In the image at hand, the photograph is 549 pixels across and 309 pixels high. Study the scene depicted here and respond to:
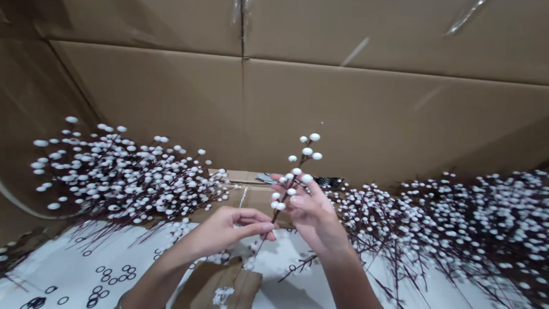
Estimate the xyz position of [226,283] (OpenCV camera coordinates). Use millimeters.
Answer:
(-89, 318, 342)

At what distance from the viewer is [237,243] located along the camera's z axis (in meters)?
0.43

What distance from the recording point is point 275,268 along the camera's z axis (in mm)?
389

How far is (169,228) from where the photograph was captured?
0.46 m

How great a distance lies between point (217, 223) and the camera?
236 mm

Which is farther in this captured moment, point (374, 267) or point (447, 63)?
point (374, 267)

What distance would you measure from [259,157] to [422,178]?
0.48m

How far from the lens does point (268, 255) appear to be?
16.27 inches

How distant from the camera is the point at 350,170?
1.770 ft

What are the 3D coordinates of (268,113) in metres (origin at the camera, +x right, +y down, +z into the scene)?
(-0.013, -0.119, 0.431)

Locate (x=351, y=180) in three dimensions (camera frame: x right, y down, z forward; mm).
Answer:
(232, 105, 564)

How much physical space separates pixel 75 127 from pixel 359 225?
71.4 cm

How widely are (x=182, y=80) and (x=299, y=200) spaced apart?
38.4cm

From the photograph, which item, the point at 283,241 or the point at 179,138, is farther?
the point at 179,138

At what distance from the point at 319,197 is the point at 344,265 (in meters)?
0.12

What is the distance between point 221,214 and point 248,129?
0.28 meters

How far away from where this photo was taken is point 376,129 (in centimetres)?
45.4

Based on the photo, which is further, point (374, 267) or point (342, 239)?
point (374, 267)

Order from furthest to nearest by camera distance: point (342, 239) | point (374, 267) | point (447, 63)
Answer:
point (374, 267), point (447, 63), point (342, 239)

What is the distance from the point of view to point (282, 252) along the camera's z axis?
1.367 feet

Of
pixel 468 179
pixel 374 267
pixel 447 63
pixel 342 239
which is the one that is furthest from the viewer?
pixel 468 179

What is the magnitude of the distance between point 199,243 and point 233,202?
32.8 cm

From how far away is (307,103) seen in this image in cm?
41.4
